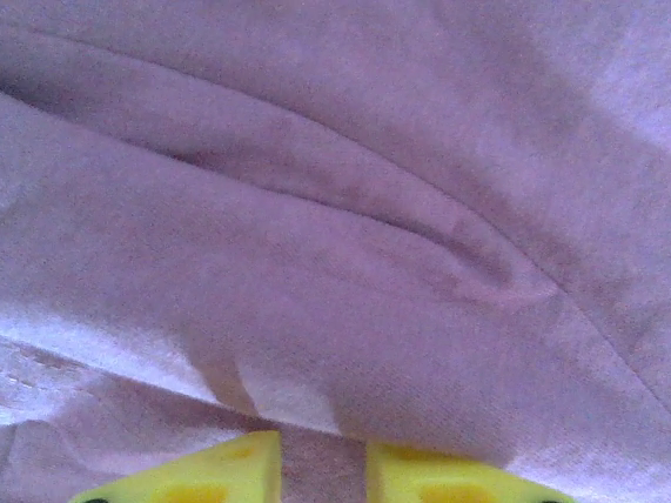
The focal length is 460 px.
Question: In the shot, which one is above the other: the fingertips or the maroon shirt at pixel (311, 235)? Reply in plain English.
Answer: The maroon shirt at pixel (311, 235) appears above the fingertips in the shot.

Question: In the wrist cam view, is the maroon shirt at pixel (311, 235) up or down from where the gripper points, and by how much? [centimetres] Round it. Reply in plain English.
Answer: For the arm to point straight at the maroon shirt at pixel (311, 235), its up/down shift in the gripper's own frame is 4 cm up.

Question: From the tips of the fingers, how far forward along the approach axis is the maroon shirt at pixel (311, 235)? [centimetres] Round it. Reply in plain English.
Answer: The along-axis distance from the fingertips to the maroon shirt at pixel (311, 235) works out to 1 cm.

